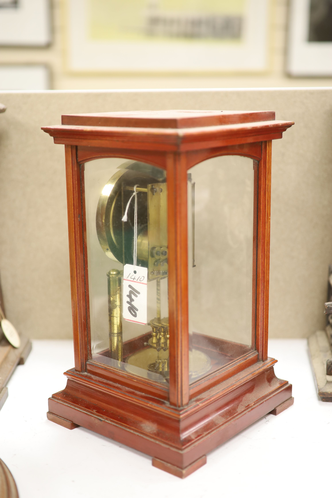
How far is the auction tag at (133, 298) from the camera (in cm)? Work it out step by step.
Endpoints: (135, 265), (134, 322)
Physical size ≈ 12.2 cm
Apparent size = sqrt((135 - 134)^2 + (322 - 265)^2) = 57 px
Focal length ≈ 490 px
Depth = focal length * physical size / apparent size = 490 * 12.2 / 57 = 104.9 cm
